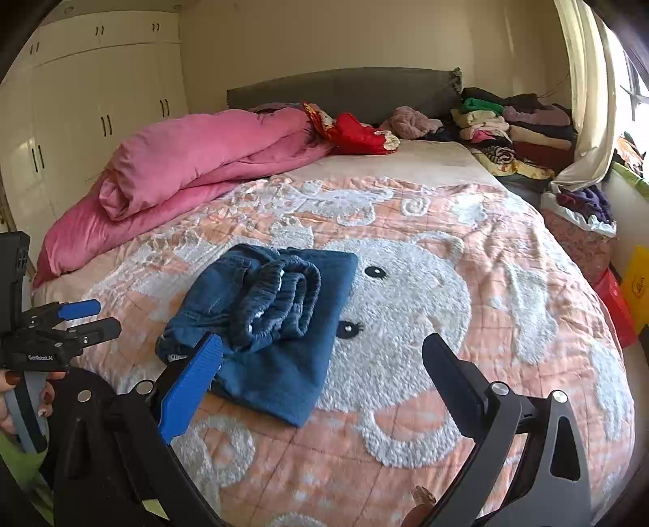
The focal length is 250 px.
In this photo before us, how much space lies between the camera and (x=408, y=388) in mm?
198

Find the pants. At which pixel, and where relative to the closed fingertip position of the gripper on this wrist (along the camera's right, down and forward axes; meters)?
[268,324], offset (-0.050, 0.017, 0.089)

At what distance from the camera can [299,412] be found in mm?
177

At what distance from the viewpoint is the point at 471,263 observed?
325 millimetres

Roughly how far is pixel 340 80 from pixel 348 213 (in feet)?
5.958

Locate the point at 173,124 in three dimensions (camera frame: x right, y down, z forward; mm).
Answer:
(-413, -395, 517)

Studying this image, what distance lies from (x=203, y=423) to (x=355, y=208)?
45.4 cm

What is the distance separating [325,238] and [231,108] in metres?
2.364

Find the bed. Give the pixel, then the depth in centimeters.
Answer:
(487, 324), 23.3 centimeters

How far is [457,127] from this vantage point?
139.5cm

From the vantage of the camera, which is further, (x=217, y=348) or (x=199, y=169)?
(x=199, y=169)

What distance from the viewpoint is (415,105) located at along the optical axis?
1.513m

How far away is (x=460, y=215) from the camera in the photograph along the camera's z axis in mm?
466

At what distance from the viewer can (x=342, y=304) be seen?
270mm

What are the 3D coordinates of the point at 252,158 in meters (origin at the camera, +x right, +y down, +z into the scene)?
(-0.245, -0.378, 0.791)

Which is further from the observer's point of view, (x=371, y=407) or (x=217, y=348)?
(x=371, y=407)

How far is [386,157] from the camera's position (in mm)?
965

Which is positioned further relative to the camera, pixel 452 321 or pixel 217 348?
pixel 452 321

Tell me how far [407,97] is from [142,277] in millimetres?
2000
